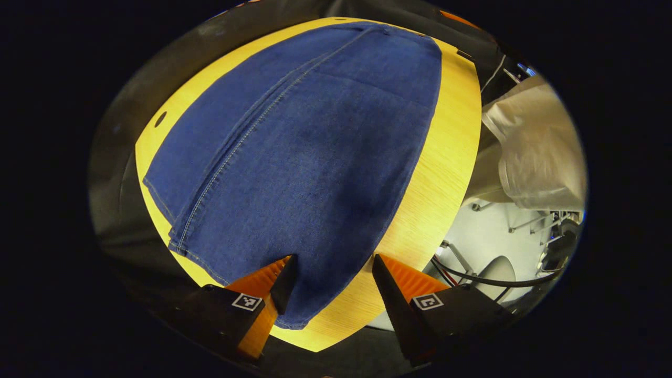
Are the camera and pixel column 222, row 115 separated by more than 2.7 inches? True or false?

true

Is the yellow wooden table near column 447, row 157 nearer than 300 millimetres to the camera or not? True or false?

true

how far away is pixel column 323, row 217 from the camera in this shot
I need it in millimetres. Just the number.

135

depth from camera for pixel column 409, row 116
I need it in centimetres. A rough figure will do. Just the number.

15

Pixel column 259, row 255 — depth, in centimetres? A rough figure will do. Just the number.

13

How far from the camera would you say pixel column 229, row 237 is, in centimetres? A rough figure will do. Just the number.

13

